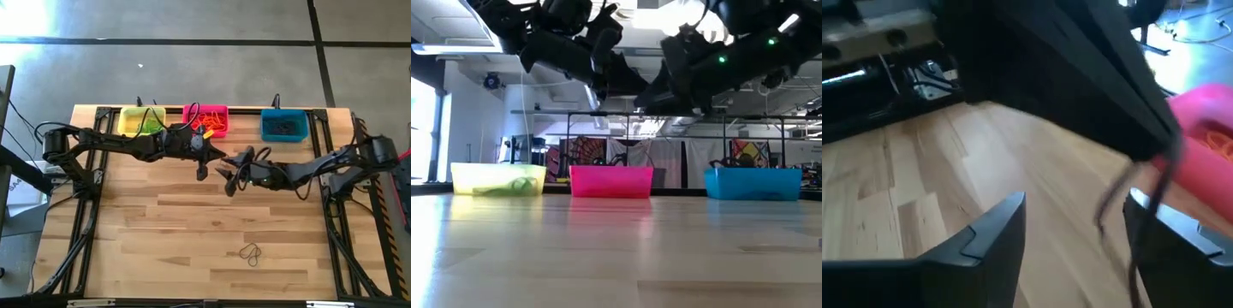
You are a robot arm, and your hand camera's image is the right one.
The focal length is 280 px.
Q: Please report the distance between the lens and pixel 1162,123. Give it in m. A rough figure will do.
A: 0.07 m
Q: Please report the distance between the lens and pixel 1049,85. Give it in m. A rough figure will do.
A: 0.09 m
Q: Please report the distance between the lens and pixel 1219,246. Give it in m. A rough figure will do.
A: 0.06 m
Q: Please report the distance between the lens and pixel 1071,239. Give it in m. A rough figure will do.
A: 0.27 m
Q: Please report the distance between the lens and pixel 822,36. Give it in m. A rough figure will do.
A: 0.09 m
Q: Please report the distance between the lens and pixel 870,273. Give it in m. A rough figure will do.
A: 0.04 m
